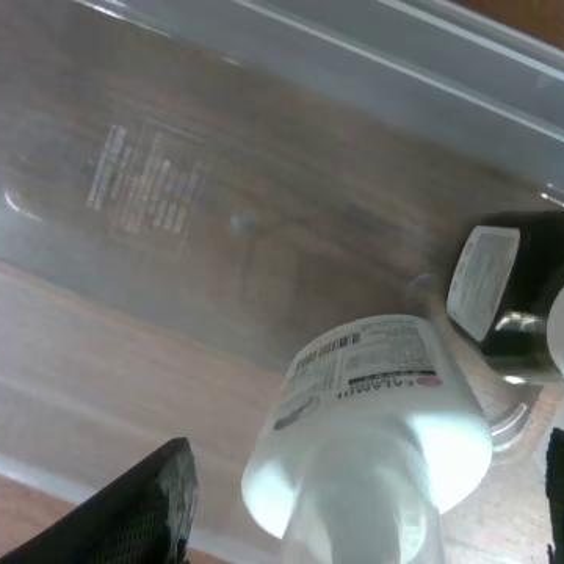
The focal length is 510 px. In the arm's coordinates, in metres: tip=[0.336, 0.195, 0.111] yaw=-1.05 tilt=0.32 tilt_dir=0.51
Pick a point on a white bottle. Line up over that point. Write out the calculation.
White bottle: at (372, 456)
Going straight down, the gripper lands at: (350, 412)
Gap right in the image ≈ 0.005 m
Gap up in the image ≈ -0.005 m
Image right, in the arm's axes = (cos(yaw), sin(yaw)) = (cos(-1.05), sin(-1.05)) = (0.498, -0.867)
Image up, in the arm's axes = (-sin(yaw), cos(yaw)) = (0.867, 0.498)
Move = gap right × image right + gap up × image up = 0.005 × (0.498, -0.867) + (-0.005) × (0.867, 0.498) = (-0.002, -0.007) m
New position = tip + move = (0.336, 0.195) + (-0.002, -0.007) = (0.334, 0.188) m
Distance to move = √((-0.002)² + (-0.007)²) = 0.007 m
Lined up before moving (within 0.02 m)? 0.007 < 0.02, so yes
